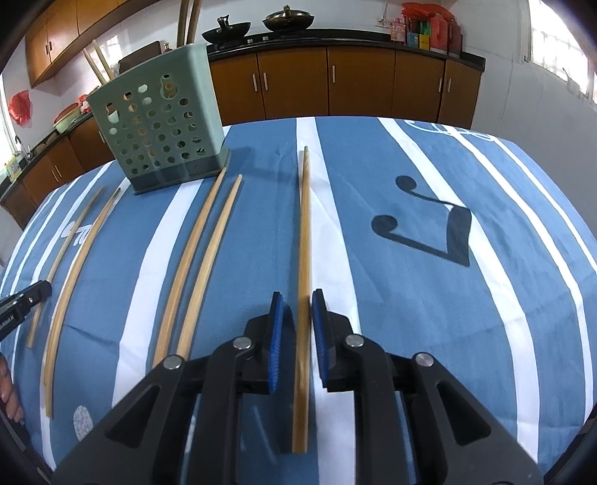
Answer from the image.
### Find the depth of the surface at (256, 375).
It's about 66 mm away.

### The surface at (192, 152) — depth?
That's 206 mm.

### Estimate the distance that separates the surface at (256, 375) and the surface at (222, 359).
My estimate is 13 mm.

### Give me the depth of the surface at (272, 123).
313 mm, roughly.

### From where this photo was taken, how far away is the surface at (234, 344)?
Around 75 mm.

